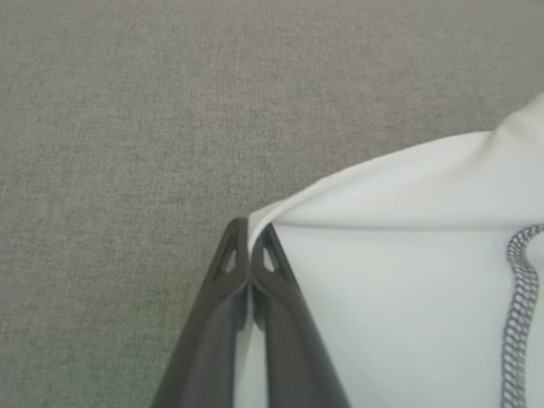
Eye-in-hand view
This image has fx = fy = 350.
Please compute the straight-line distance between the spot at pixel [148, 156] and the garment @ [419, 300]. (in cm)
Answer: 12.6 centimeters
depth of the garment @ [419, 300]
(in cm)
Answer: 13.1 centimeters
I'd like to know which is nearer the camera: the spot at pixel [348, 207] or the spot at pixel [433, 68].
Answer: the spot at pixel [348, 207]
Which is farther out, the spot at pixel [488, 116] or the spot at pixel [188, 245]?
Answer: the spot at pixel [488, 116]
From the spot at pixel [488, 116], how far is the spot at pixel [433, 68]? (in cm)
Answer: 3.8 centimeters
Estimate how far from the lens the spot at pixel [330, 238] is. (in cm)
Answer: 13.7 centimeters
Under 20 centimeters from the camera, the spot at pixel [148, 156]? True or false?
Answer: true
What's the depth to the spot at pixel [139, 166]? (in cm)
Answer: 15.0 centimeters
